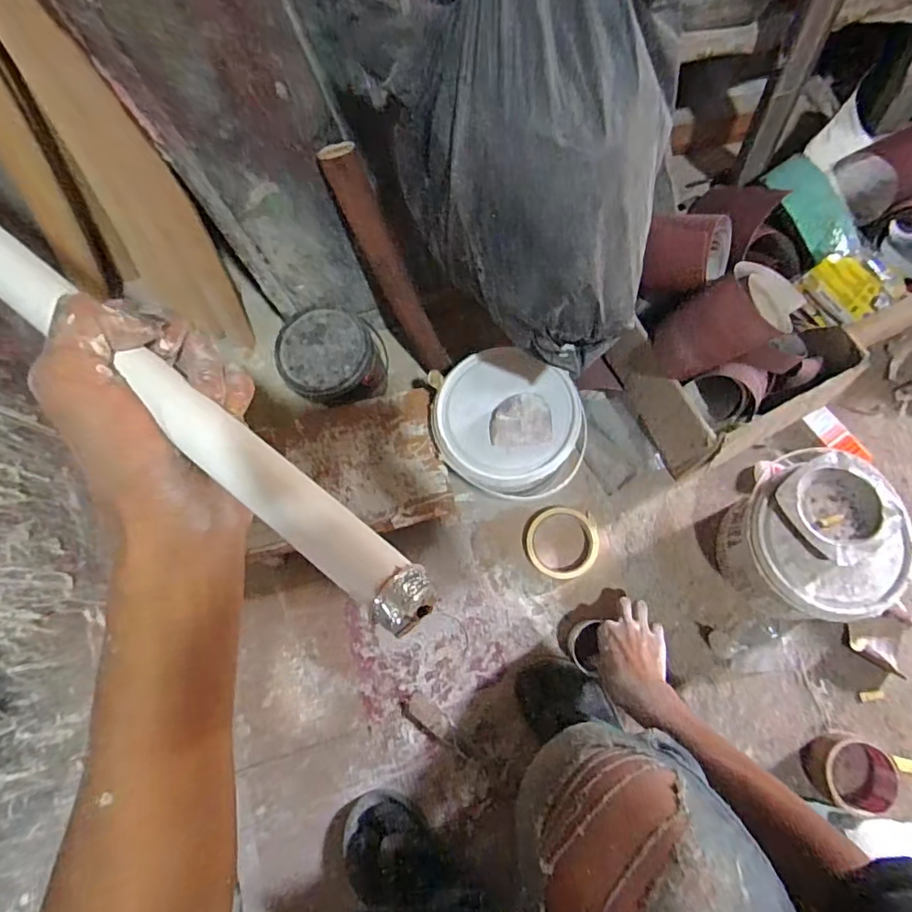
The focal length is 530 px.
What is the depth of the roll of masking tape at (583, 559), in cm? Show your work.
Endpoints: (521, 542), (599, 542)
True span: about 10.4 cm
Span in pixels = 599 - 521 = 78 px
Distance from the camera = focal length * true span / span in pixels = 530 * 10.4 / 78 = 70.7 cm
